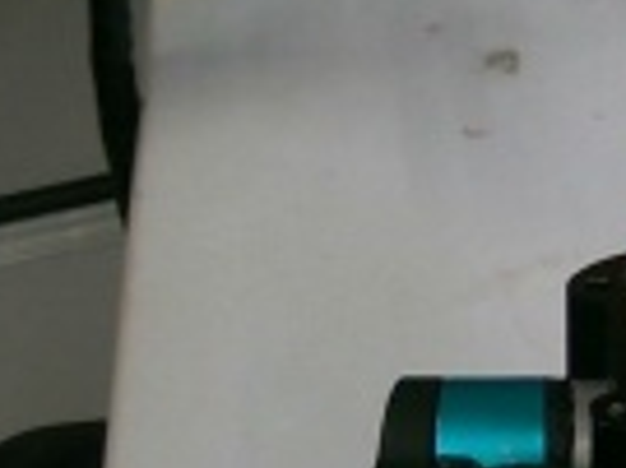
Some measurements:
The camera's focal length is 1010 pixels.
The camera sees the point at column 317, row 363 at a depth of 354 millimeters.
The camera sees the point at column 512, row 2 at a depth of 512 millimeters.
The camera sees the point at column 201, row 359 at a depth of 378 millimeters.
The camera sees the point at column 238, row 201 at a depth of 446 millimeters.
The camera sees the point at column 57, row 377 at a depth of 1511 millimeters.
